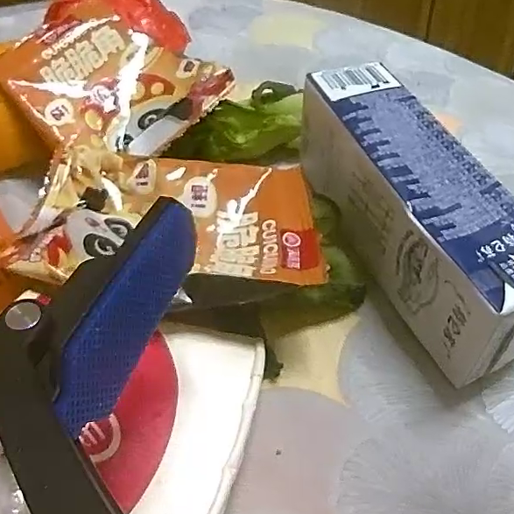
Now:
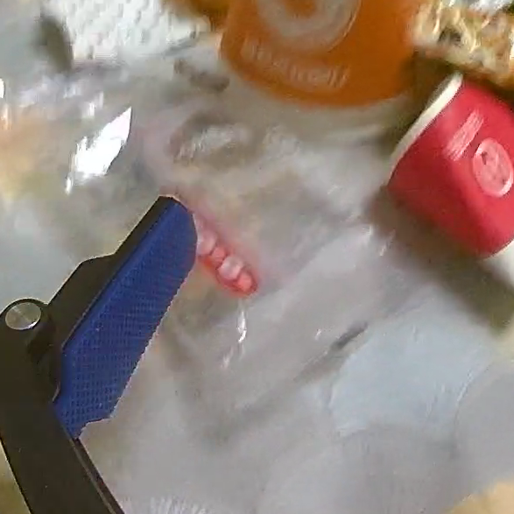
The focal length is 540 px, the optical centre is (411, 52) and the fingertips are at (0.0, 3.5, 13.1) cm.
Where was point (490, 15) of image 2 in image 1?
[144, 159]
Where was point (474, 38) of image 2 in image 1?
[119, 198]
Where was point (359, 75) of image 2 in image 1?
out of view
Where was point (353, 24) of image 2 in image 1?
out of view
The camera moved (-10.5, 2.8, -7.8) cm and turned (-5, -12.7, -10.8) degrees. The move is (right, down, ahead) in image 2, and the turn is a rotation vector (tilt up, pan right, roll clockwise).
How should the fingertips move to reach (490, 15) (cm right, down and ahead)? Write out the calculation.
Same point in image 1: (144, 159)
Lens distortion: too large to triangulate
Depth: about 28.7 cm
Right of the camera = (x - centre x) * depth / focal length = (490 - 411) * 28.7 / 540 = 4.2 cm
Down from the camera = (y - centre y) * depth / focal length = (15 - 52) * 28.7 / 540 = -2.0 cm
Offset = (right, down, depth) - fingertips = (4.2, -2.0, 28.7) - (0.0, 3.5, 13.1) = (4.2, -5.5, 15.6) cm
Between the fingers? no
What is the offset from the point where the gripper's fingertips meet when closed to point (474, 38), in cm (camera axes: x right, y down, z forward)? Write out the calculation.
Same point in image 1: (119, 198)
Lens distortion: too large to triangulate
Depth: about 27.3 cm
Right of the camera = (x - centre x) * depth / focal length = (474 - 411) * 27.3 / 540 = 3.2 cm
Down from the camera = (y - centre y) * depth / focal length = (38 - 52) * 27.3 / 540 = -0.7 cm
Offset = (right, down, depth) - fingertips = (3.2, -0.7, 27.3) - (0.0, 3.5, 13.1) = (3.2, -4.2, 14.2) cm
Between the fingers? no
